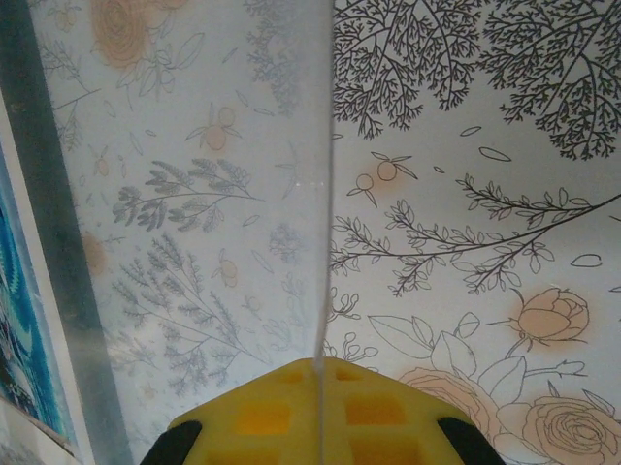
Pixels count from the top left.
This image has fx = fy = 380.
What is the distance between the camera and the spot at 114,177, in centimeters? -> Approx. 20.6 cm
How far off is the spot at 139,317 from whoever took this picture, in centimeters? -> Approx. 23.0 cm
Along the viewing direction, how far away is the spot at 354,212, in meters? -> Approx. 0.137 m
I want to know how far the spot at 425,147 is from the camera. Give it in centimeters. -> Approx. 11.8 cm
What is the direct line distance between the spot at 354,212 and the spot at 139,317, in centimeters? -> Approx. 16.3 cm
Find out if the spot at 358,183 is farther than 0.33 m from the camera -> Nope
